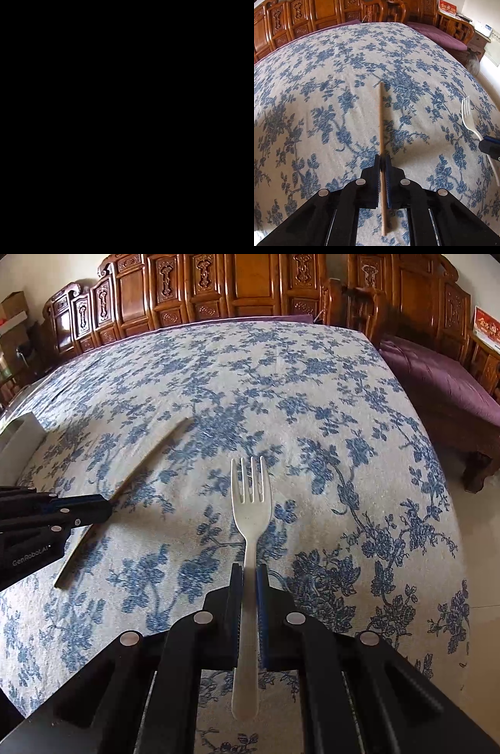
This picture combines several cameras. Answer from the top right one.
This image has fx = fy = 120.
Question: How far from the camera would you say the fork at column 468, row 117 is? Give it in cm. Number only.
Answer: 13.3

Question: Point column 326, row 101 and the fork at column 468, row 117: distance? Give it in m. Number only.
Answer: 0.208

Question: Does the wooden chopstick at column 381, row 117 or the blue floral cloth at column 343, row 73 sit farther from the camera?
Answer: blue floral cloth

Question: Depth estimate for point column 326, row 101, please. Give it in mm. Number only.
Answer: 169

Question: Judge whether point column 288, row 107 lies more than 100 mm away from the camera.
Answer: Yes.

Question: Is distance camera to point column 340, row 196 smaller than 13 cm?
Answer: Yes.

